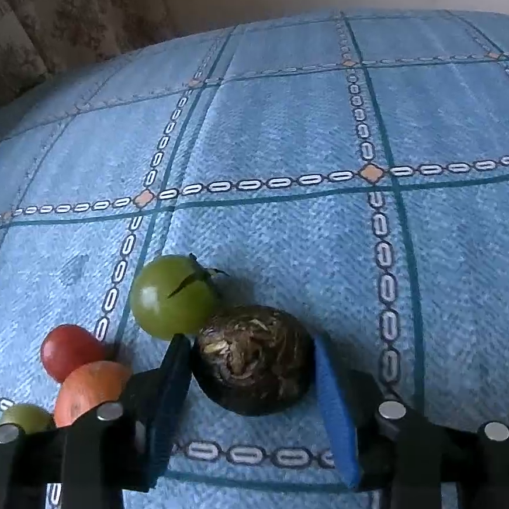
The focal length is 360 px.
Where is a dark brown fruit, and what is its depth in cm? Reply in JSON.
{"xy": [252, 364], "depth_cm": 10.5}
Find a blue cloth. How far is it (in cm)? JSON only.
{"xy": [463, 196], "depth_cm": 14.8}
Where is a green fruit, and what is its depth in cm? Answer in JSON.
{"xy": [174, 298], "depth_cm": 12.8}
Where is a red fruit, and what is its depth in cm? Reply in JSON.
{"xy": [71, 346], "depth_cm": 12.8}
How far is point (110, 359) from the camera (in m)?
0.15
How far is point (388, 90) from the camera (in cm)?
21.0
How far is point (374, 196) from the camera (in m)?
0.16
